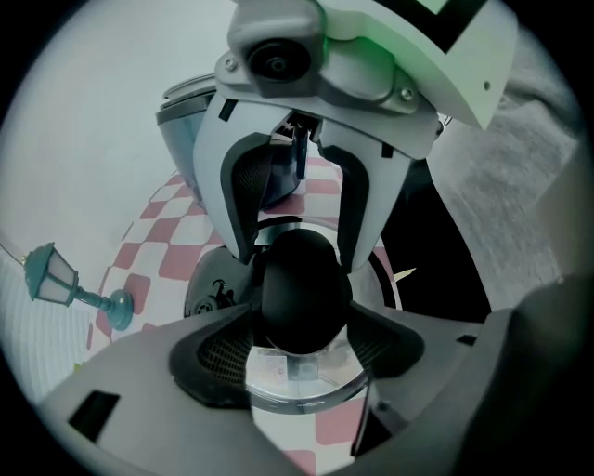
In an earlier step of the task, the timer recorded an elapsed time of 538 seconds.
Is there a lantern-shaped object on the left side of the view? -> Yes, a lantern-shaped object is visible on the left side.
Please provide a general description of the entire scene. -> A fisheye view shows light-coloured gripper jaws with dark pads surrounding a rounded black object above a round, metal-rimmed item. Beneath them is a red-and-white checkered surface, with a teal lantern-shaped object to the left and a dark, shiny container behind. Grey fabric is visible on the right, and a pale wall fills the upper left.
The spot at <319, 191> is how far from the spot at <181, 268>, in cm? -> roughly 30.7 cm
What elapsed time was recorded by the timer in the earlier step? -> 538 seconds
In the actual world, the lid knob @ <302, 284> is how far from the spot at <170, 261>, in cm? -> roughly 24.3 cm
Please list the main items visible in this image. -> Gripper jaws, a rounded black object, a round metal-rimmed item, a checkered surface, a lantern-shaped object, grey fabric
